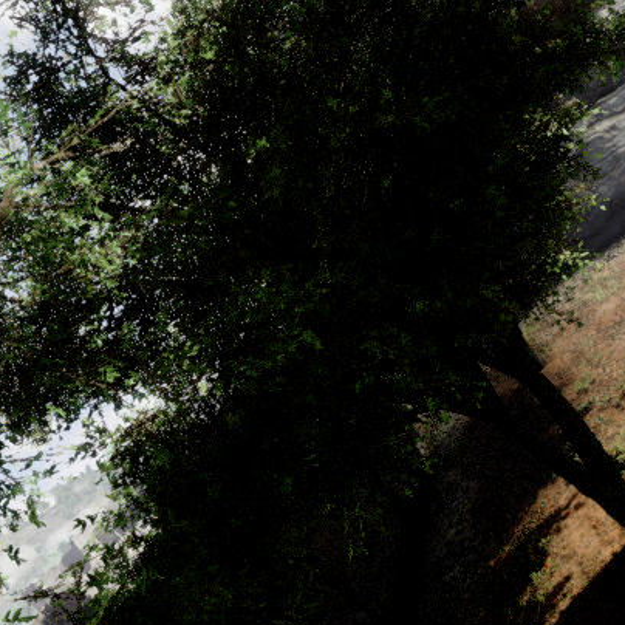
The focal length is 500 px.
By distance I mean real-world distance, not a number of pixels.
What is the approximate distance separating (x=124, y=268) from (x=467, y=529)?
11.0 m

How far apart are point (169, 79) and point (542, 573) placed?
33.3 feet

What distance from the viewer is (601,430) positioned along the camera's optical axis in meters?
10.6

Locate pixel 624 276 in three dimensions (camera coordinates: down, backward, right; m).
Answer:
(-0.95, -14.96, 9.23)

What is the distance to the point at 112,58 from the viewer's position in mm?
6102

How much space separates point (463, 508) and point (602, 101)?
1534cm

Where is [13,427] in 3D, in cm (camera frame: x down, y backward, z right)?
(103, -417, -259)

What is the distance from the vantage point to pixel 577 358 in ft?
44.6

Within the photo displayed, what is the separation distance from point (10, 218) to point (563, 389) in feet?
44.2

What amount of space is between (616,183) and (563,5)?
802 centimetres

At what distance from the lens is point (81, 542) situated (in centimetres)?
4413

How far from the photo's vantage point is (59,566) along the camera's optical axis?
46913 mm

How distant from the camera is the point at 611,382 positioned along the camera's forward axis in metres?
11.6

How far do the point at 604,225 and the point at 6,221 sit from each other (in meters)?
19.4

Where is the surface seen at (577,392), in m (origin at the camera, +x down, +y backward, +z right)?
(2.09, -12.34, 6.65)

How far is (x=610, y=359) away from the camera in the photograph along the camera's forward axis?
12.3 meters

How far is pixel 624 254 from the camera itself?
16052 mm

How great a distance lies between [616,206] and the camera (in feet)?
57.4
